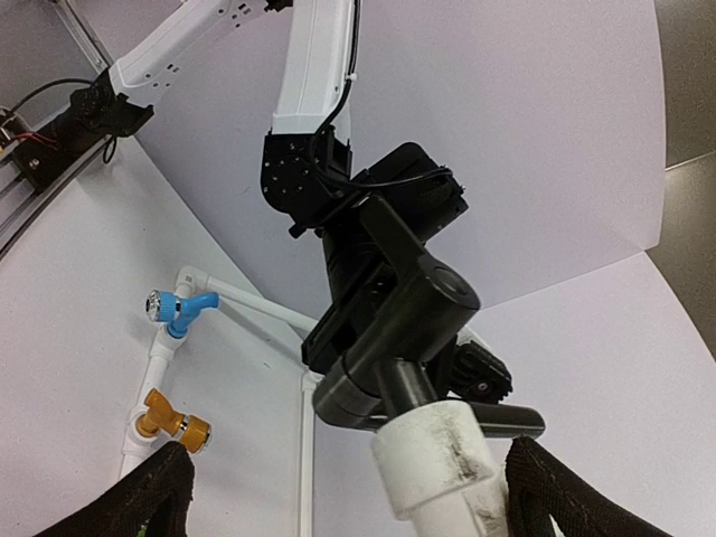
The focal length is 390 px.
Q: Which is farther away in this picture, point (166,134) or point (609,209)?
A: point (609,209)
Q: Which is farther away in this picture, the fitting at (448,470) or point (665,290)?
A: point (665,290)
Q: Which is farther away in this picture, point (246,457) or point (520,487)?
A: point (246,457)
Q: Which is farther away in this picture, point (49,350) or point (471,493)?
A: point (49,350)
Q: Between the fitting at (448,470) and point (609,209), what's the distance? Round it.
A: 86 cm
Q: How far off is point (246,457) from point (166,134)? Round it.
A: 59 cm
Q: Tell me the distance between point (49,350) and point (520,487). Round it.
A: 47 cm
